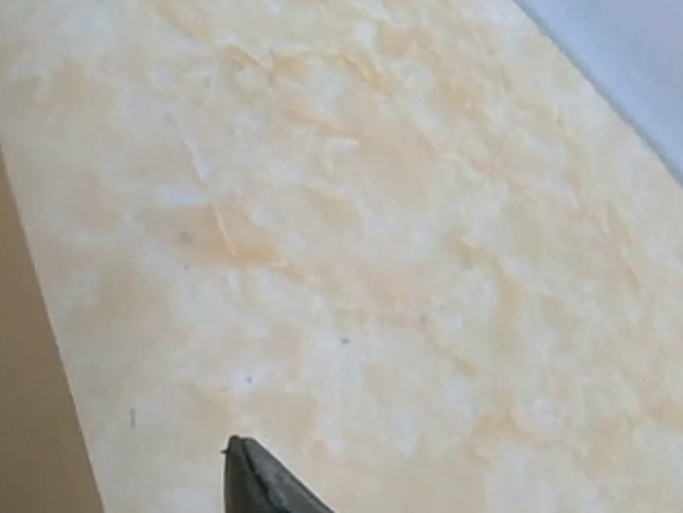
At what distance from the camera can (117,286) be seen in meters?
0.354

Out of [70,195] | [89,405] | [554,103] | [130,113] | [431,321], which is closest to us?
[89,405]

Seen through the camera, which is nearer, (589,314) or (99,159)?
(99,159)

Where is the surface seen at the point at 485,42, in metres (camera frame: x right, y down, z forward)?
(0.074, -0.116, 0.524)

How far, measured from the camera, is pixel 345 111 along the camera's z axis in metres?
0.452

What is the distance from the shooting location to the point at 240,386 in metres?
0.373

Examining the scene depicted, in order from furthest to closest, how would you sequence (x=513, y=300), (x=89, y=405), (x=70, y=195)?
(x=513, y=300) > (x=70, y=195) > (x=89, y=405)

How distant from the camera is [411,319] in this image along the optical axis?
0.435 metres

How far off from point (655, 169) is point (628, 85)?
0.176 feet

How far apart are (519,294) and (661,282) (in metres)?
0.107

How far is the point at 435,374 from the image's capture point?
0.434m

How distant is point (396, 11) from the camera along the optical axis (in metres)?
0.494

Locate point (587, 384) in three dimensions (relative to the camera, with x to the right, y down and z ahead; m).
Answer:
(0.122, 0.067, 0.488)

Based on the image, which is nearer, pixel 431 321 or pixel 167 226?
pixel 167 226

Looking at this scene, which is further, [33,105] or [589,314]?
[589,314]

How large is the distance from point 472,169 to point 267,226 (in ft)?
0.434

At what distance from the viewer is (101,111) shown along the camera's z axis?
14.73 inches

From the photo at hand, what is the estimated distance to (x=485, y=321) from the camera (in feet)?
1.515

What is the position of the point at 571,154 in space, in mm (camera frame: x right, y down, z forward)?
(121, -54, 535)

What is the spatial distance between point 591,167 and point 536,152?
0.133 feet

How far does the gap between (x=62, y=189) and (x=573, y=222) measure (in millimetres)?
286

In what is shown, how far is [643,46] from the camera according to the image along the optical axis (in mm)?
572

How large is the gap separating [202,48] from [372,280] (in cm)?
13.3
